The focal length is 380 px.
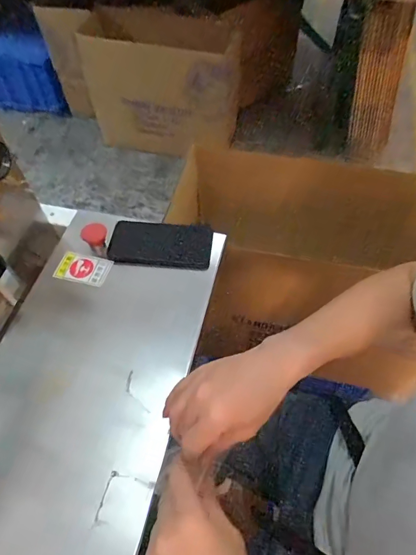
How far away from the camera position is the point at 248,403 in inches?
13.68

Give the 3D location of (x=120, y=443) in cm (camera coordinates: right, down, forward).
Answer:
(-10.1, 19.4, 44.1)

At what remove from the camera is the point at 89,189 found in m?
1.799

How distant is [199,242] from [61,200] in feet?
4.473

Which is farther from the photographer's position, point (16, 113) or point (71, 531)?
point (16, 113)

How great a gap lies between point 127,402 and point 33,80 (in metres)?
1.914

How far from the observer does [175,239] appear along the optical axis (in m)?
0.618

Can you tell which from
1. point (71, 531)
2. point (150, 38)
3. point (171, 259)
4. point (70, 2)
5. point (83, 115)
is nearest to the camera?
point (71, 531)

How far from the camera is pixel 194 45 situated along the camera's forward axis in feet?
4.765

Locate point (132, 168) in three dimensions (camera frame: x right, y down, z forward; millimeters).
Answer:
(-401, -585, 2045)

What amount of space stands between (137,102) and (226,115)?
42.0cm

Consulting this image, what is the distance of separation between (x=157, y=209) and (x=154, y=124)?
46.2 cm

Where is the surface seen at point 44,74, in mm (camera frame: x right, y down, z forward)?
(-766, -952, 1808)

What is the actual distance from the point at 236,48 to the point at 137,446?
131.5cm

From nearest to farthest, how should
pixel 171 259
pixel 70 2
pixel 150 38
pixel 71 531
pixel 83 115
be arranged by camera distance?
pixel 71 531
pixel 171 259
pixel 150 38
pixel 70 2
pixel 83 115

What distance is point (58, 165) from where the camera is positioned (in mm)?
2076

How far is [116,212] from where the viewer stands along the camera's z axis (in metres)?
1.755

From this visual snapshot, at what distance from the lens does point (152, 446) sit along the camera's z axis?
1.429ft

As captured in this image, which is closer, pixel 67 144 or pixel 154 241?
pixel 154 241

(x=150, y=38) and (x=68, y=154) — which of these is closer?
(x=150, y=38)

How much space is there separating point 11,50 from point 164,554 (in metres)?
2.165

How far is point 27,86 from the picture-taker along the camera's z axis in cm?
188.4

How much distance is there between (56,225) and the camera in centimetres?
64.2
